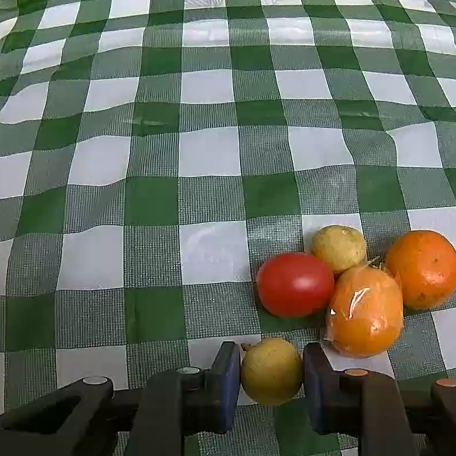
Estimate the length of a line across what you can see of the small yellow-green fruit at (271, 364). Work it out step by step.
Real size ≈ 2.3 cm
Edge pixels: (269, 337), (274, 405)
Apparent size = √((274 − 269)² + (405 − 337)²) = 68 px
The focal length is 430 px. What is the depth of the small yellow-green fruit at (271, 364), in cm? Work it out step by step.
Depth = focal length × real size ÷ apparent size = 430 × 2.3 ÷ 68 = 14.5 cm
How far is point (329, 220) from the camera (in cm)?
21.5
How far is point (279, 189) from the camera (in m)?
0.218
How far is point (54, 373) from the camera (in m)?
0.162
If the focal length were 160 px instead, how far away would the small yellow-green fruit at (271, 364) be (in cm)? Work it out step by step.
Depth = focal length × real size ÷ apparent size = 160 × 2.3 ÷ 68 = 5.4 cm
